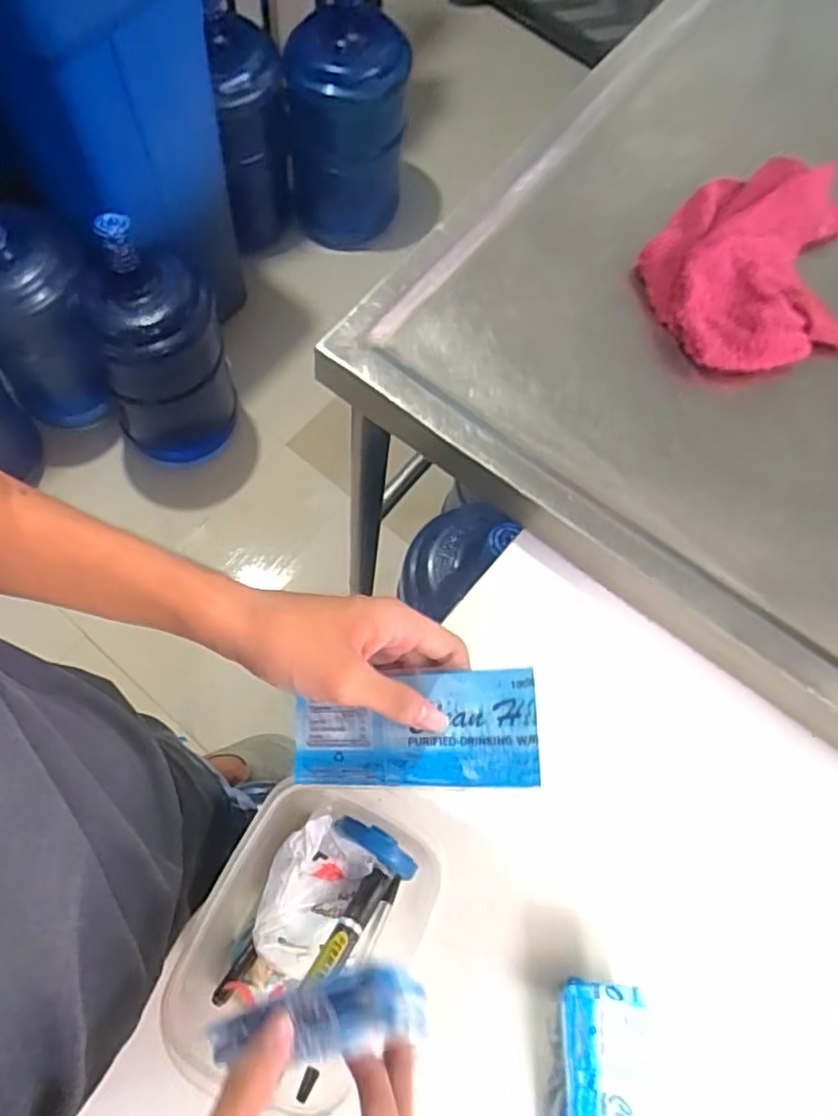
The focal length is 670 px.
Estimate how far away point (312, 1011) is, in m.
0.276
